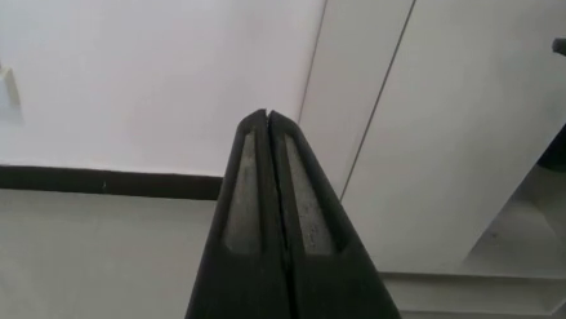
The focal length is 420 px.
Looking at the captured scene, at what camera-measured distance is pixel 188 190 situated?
789mm

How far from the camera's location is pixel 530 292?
32.61 inches

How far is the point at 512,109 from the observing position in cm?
50.1

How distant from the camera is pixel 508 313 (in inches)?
31.95

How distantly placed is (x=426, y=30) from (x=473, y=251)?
0.443 m

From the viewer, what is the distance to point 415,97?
18.37 inches

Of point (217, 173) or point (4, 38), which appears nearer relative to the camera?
point (4, 38)

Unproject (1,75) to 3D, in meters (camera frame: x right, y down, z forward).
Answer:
(-0.428, -0.127, 0.578)

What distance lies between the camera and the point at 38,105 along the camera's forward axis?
0.637 m

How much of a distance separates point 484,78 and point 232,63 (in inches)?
13.88

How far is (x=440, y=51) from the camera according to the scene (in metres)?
0.434

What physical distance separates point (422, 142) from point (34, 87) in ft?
1.897

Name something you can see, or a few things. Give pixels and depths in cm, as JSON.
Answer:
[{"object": "grey floor", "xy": [54, 267], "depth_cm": 65.3}]

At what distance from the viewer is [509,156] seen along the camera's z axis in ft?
1.781

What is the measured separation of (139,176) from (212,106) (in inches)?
7.76

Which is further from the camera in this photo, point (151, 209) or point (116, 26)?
point (151, 209)

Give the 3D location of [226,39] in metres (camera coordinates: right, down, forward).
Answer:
(-0.088, -0.184, 0.625)

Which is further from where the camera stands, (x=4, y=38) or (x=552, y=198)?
(x=552, y=198)
